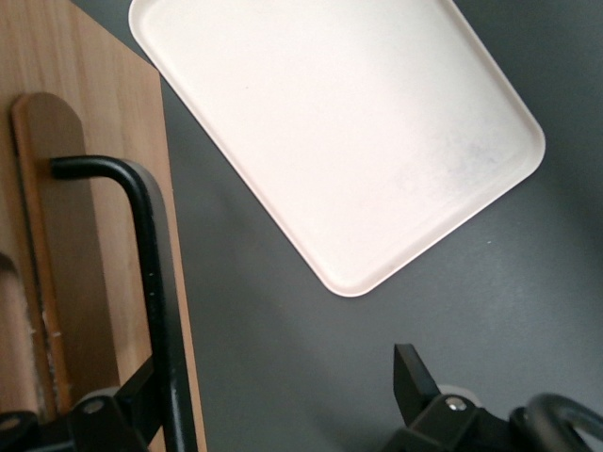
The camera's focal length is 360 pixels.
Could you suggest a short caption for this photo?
White tray beside wood on grey
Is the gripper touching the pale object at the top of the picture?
No, there is a clear gap between the gripper parts at the bottom and that object.
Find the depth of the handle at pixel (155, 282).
Looking through the camera, the handle at pixel (155, 282) is about 119 mm away.
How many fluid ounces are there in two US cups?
16 fluid ounces
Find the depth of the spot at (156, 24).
The spot at (156, 24) is at a depth of 369 mm.
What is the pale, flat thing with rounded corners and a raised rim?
A tray
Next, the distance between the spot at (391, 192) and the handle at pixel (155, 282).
The segment joining the spot at (391, 192) and the handle at pixel (155, 282) has a length of 305 mm.
